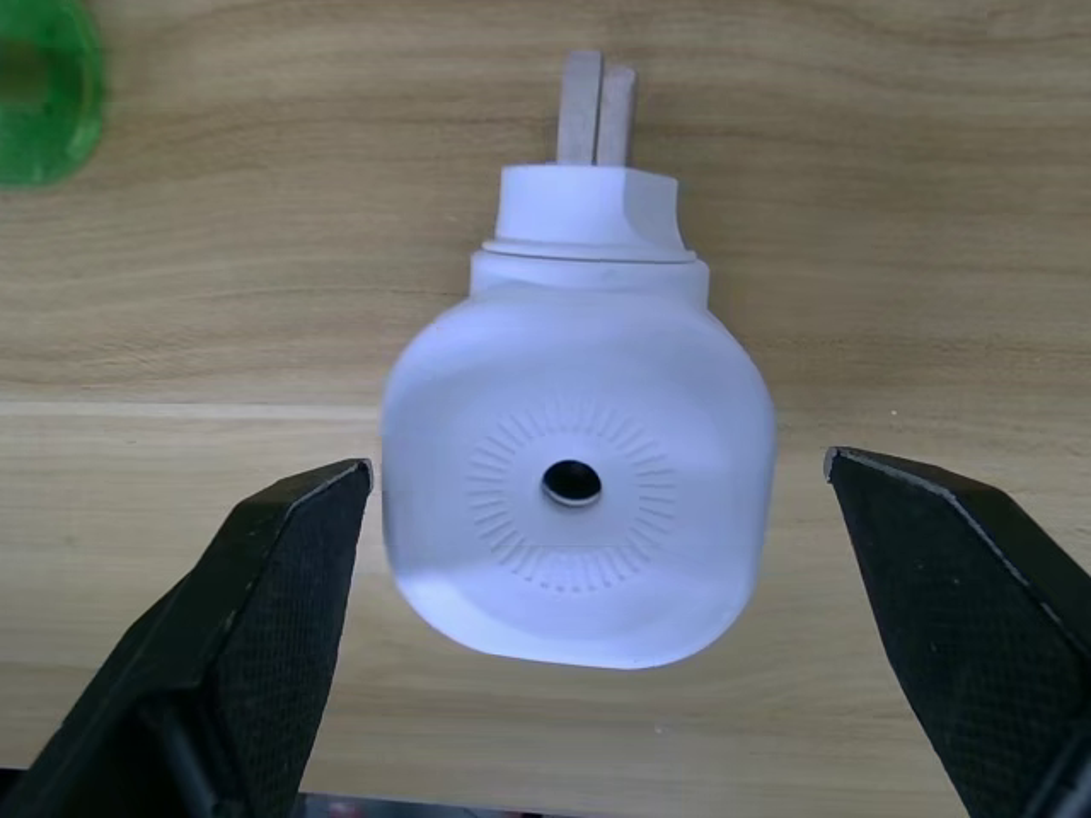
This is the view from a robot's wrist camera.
Dragging a cursor across the photo from the left edge to the right edge, which would it pass first, the mosquito repellent heater located at (582, 430) or the translucent green liquid bottle located at (51, 55)?
[A] the mosquito repellent heater
[B] the translucent green liquid bottle
-> [B]
Would a gripper starting at the right edge of the image have less or more risk of hitting the translucent green liquid bottle located at (51, 55) than one at the left edge?
[A] less
[B] more
-> [A]
